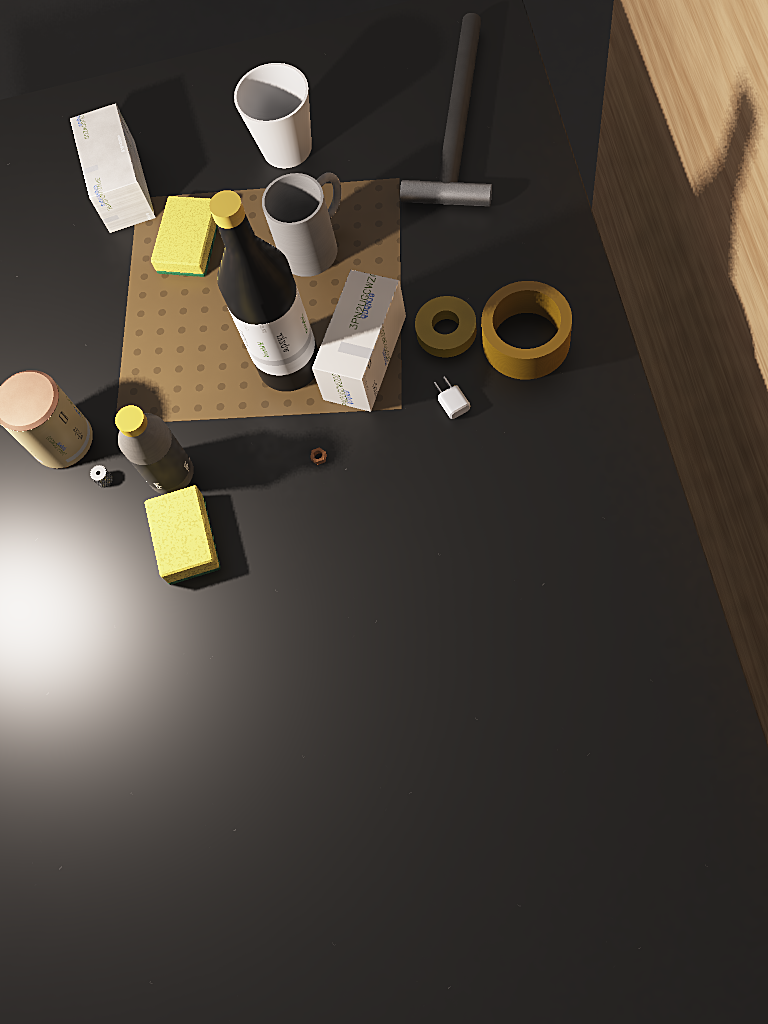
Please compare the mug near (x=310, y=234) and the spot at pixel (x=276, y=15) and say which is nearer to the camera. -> The mug near (x=310, y=234)
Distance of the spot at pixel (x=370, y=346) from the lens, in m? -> ~1.17 meters
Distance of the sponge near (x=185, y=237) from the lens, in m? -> ~1.31 meters
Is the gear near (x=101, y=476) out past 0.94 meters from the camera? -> Yes
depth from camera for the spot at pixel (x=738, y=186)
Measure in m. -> ~1.21 meters
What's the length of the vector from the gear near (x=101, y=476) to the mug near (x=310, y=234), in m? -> ~0.37 meters
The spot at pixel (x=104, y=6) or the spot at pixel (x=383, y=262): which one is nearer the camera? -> The spot at pixel (x=383, y=262)
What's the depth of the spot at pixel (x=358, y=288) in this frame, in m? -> ~1.20 meters
